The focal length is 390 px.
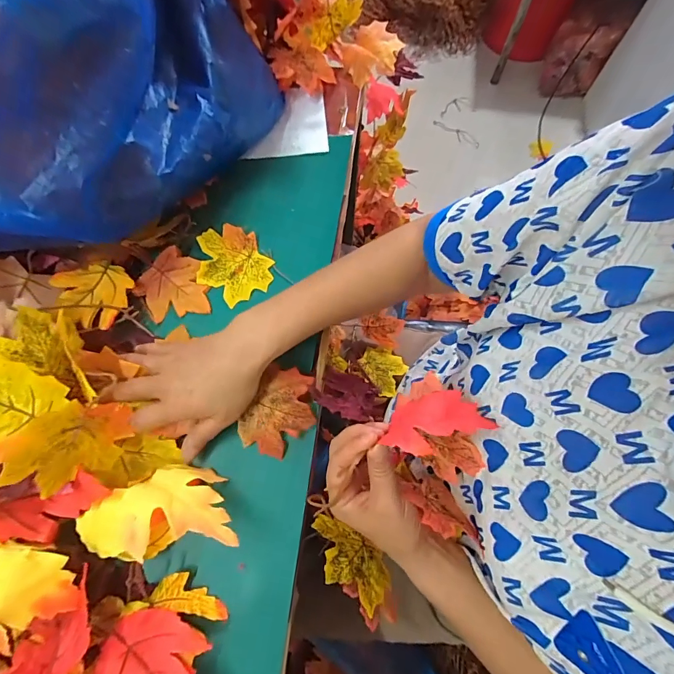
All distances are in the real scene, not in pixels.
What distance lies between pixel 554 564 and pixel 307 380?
0.798 ft

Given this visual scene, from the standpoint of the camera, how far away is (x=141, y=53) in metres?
0.325

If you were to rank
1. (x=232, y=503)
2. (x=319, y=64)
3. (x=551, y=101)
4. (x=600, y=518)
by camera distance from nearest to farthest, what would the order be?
(x=600, y=518) → (x=232, y=503) → (x=319, y=64) → (x=551, y=101)

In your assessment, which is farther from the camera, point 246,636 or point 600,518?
point 246,636

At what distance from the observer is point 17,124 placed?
27.6 cm

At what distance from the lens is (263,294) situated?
0.445 m

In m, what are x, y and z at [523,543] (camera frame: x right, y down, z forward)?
(0.134, 0.149, 0.277)

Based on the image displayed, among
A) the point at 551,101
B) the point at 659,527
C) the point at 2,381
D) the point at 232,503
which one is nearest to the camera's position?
the point at 659,527

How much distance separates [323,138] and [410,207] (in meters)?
0.697

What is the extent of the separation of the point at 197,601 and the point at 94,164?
15.08 inches

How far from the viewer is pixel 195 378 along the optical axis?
34.4 cm

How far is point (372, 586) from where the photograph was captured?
36.0 cm

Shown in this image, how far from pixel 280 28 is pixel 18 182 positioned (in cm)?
38.0

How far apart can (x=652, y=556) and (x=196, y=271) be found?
452 millimetres

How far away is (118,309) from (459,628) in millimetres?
448

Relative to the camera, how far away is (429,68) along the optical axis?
5.317ft

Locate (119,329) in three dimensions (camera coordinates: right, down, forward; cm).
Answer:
(-23.5, -0.8, 41.8)

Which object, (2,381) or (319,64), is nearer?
(2,381)

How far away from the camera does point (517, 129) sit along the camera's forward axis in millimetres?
1477

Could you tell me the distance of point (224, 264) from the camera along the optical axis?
17.85 inches

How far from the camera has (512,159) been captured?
4.670 ft

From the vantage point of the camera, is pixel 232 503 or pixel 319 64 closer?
pixel 232 503

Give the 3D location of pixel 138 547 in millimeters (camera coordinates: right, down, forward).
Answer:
(-154, 164, 300)
